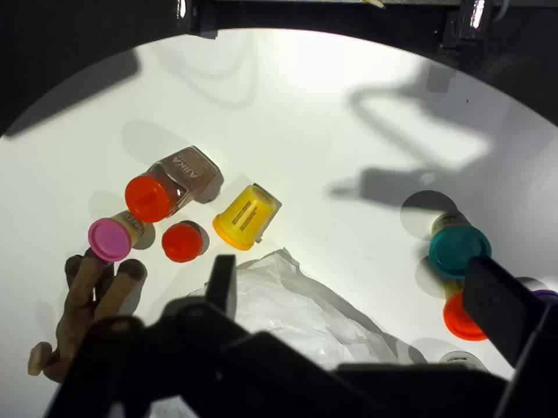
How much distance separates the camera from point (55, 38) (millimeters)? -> 1261 millimeters from the camera.
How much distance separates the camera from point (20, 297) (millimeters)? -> 615 millimeters from the camera.
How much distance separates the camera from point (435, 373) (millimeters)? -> 95 millimeters from the camera.
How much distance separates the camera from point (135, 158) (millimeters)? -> 489 millimeters from the camera.
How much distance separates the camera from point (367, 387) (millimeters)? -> 89 millimeters from the camera.
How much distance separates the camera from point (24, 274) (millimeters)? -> 597 millimeters from the camera.
